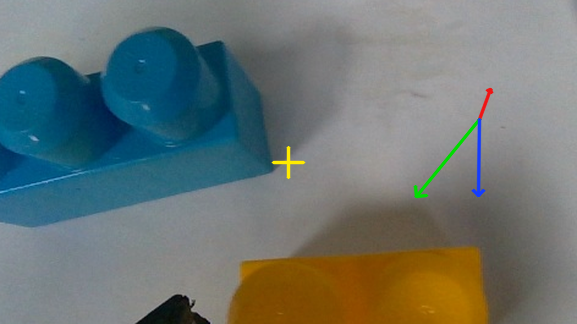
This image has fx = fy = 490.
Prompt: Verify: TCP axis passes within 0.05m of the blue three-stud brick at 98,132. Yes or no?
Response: No

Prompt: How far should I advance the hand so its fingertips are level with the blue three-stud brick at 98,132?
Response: 0.050m

